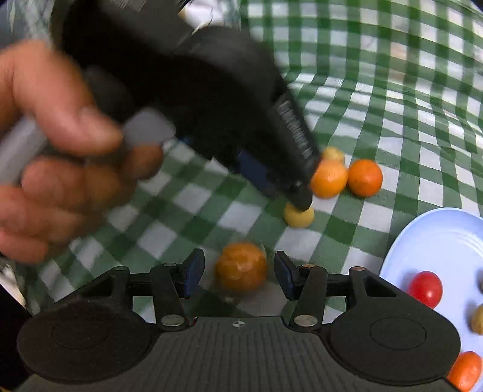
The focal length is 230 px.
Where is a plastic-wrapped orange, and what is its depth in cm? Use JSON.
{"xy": [240, 268], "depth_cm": 12.5}
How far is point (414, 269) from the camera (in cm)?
13.8
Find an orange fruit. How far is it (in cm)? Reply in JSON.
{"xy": [364, 183], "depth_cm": 19.3}
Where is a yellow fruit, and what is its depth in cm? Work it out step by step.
Pixel: (295, 218)
Edge pixels: (283, 213), (313, 219)
Size in pixels = √((313 − 283)² + (219 − 213)²) = 31 px
Real size ≈ 2.7 cm
Distance = focal length × real size ÷ size in pixels = 230 × 2.7 ÷ 31 = 20.0 cm
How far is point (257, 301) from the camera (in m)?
0.159
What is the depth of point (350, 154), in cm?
23.9
